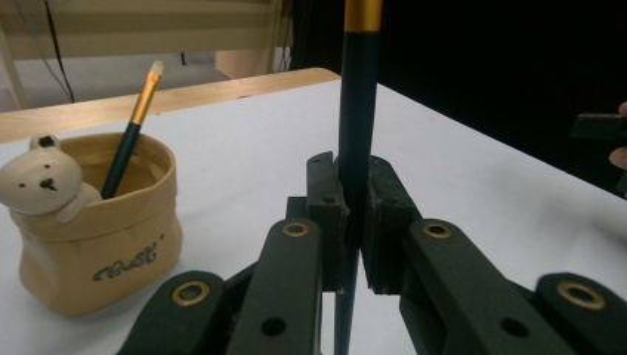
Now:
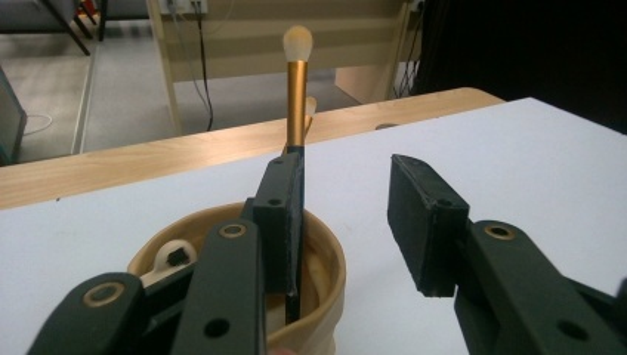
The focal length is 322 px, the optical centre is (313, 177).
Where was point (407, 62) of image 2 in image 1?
[283, 47]
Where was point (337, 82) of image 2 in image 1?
[218, 66]
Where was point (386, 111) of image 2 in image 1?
[246, 86]
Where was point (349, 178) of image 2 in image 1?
[207, 135]
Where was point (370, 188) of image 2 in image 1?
[224, 142]
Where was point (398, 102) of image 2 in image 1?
[258, 79]
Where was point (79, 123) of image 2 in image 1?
out of view
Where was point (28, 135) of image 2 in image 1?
out of view
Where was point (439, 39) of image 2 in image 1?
[308, 26]
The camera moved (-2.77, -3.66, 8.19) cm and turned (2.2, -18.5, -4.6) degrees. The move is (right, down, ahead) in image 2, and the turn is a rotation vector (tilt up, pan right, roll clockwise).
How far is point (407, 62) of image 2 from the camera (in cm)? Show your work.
Match in image 1: (283, 47)
Lens distortion: small
With the camera's turn undone = (283, 47) rotated by (-2.2, 18.5, 4.6) degrees = (398, 60)
Parallax in x = 398 - 407 = -9 px, too small to triangulate
Estimated depth: about 170.5 cm
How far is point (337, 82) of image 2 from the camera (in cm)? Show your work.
Match in image 1: (218, 66)
Lens distortion: small
With the camera's turn undone = (218, 66) rotated by (-2.2, 18.5, 4.6) degrees = (333, 81)
Parallax in x = 333 - 337 = -4 px, too small to triangulate
Estimated depth: about 230.0 cm
